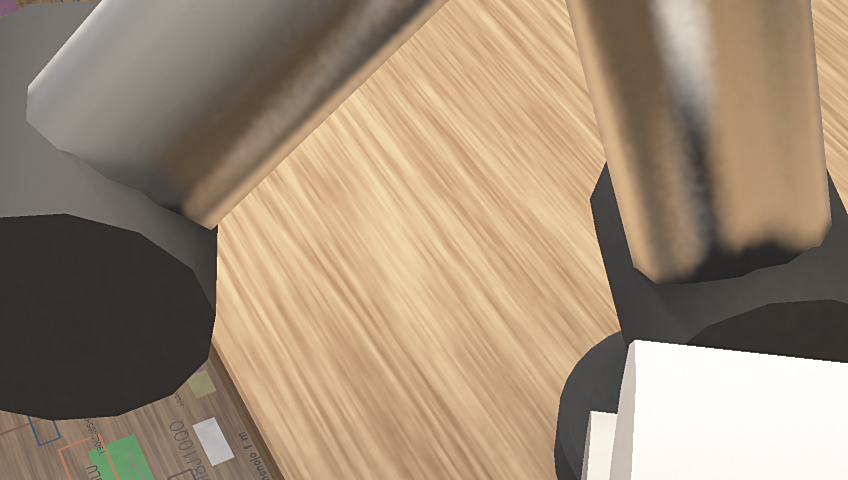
Input: Which lies at the greater depth: the point at (604,191) or the point at (293,158)?
Output: the point at (293,158)
Input: The point at (338,30) is how far from the camera?
Output: 37.8 centimetres
Input: what's the real distance the point at (604,191) to the point at (280,289)
Output: 21.7 centimetres
Input: Straight-line distance, the point at (390,223) to the point at (426,431)?
Output: 14.2 centimetres
